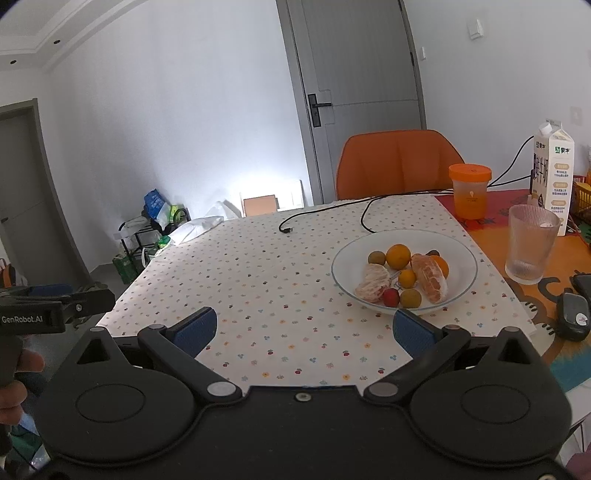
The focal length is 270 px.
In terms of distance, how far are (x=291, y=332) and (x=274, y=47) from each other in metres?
1.862

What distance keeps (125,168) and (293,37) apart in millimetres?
1668

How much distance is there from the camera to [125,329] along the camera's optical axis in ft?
1.229

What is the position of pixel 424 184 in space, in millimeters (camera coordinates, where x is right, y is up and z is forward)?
(415, 206, 869)

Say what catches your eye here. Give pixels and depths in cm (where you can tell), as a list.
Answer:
- black cable [328, 208]
- white bowl [464, 251]: 35.1 cm
- glass tumbler [532, 244]
- orange chair [397, 163]: 89.1 cm
- milk carton [553, 174]
- orange-lidded jar [469, 192]: 49.5 cm

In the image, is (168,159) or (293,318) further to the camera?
(168,159)

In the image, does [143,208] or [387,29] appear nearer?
[387,29]

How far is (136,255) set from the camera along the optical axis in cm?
199.1

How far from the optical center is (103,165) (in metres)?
1.884

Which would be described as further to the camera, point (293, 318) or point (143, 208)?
point (143, 208)

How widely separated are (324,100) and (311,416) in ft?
6.204

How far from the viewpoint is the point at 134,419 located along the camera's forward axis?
0.040 m

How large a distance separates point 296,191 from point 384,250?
1.563 m

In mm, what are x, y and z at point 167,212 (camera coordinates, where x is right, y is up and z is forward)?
(-1035, 238, 1913)

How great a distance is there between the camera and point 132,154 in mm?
1853

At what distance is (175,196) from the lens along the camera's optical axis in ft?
6.582

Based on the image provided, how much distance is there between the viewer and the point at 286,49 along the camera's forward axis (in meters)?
1.498

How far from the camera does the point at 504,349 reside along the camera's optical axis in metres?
0.064
